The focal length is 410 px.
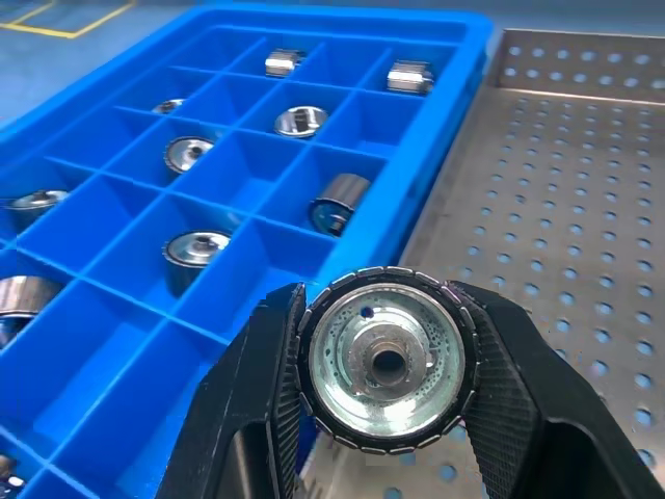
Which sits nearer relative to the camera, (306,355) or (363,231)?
(306,355)

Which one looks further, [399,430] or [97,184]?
[97,184]

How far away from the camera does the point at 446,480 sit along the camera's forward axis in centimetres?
14.9

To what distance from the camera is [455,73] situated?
210mm

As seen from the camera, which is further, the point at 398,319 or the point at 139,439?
the point at 139,439

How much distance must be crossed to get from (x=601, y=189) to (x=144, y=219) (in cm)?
25.6

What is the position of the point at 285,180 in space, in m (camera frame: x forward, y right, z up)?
(0.200, -0.021, 0.035)

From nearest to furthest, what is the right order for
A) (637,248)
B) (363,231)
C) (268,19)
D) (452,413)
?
(452,413)
(363,231)
(637,248)
(268,19)

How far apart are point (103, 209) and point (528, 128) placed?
28.1 cm

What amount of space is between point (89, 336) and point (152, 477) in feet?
0.226

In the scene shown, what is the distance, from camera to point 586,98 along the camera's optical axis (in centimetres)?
30.4

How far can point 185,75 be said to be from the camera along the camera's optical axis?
299 mm

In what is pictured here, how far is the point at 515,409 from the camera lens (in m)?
0.062

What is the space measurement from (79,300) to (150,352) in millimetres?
51

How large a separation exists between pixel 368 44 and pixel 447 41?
0.054 m

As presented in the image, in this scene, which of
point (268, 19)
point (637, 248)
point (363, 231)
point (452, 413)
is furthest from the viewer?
point (268, 19)

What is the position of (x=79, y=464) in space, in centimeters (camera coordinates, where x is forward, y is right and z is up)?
(13.4, -8.1, -6.9)

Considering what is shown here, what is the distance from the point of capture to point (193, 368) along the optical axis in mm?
171

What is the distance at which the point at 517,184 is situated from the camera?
0.253m

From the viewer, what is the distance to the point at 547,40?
0.287 m

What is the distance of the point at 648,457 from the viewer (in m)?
0.157

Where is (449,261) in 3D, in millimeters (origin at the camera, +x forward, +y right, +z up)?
(217, 64, -5)

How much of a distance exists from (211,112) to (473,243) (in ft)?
0.622
